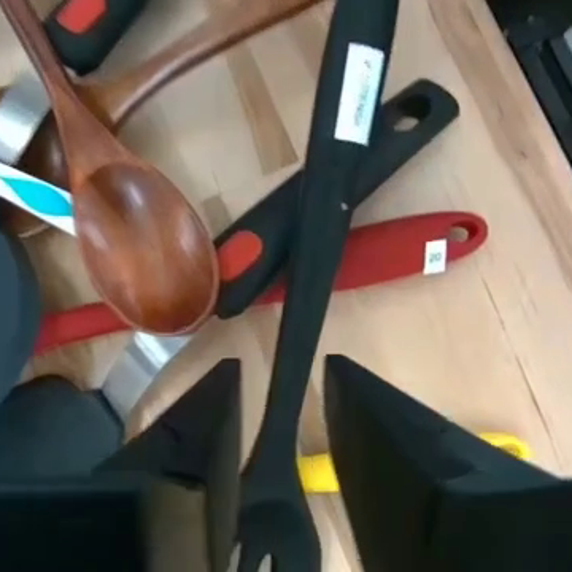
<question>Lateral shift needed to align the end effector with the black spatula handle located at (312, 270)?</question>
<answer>Maybe 1.3 centimetres right.</answer>
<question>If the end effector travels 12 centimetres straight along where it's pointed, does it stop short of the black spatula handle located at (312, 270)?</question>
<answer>No</answer>
